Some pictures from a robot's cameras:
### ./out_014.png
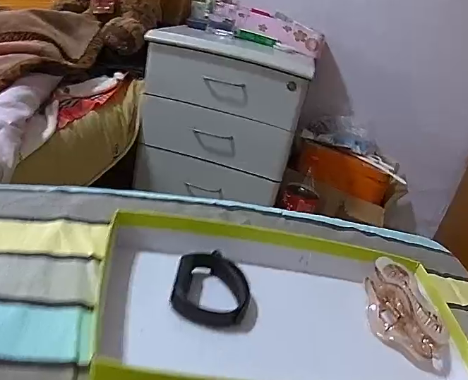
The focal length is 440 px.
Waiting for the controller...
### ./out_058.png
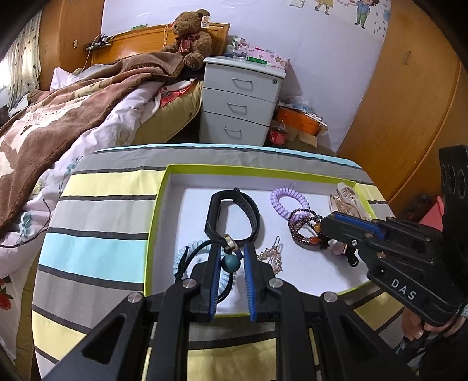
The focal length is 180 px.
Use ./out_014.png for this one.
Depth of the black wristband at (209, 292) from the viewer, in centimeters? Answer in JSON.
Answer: {"estimate_cm": 30.7}
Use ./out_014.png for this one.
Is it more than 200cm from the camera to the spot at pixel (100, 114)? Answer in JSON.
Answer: {"estimate": false}
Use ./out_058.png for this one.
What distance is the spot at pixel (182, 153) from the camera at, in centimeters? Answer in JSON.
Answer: {"estimate_cm": 25.7}
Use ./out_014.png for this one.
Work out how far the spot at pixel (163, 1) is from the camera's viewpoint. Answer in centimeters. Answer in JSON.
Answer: {"estimate_cm": 131.7}
